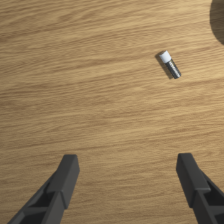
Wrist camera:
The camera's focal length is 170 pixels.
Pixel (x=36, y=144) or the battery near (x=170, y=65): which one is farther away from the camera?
pixel (x=36, y=144)
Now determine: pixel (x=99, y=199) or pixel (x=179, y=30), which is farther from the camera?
pixel (x=99, y=199)
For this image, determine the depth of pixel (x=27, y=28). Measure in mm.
358 mm
